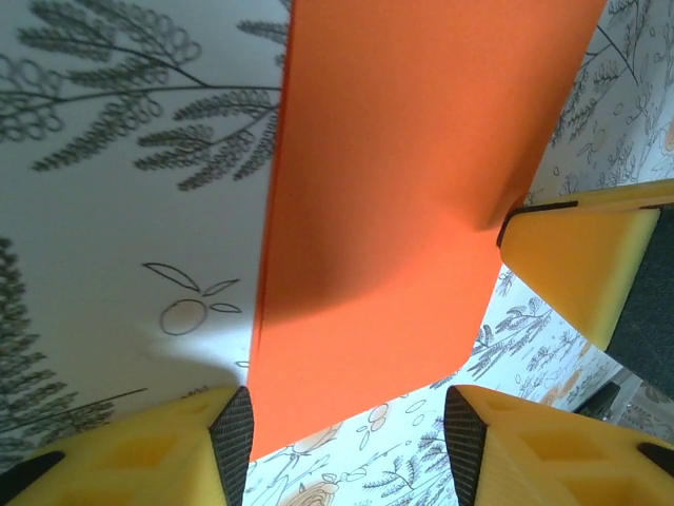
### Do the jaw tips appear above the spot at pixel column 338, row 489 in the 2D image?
Yes.

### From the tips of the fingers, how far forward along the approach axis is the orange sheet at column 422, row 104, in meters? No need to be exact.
0.03 m along the approach axis.

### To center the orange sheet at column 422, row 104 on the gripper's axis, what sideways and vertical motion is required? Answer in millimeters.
It's 16 mm right and 62 mm up.

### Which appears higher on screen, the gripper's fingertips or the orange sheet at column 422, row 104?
The orange sheet at column 422, row 104 is higher in the shot.

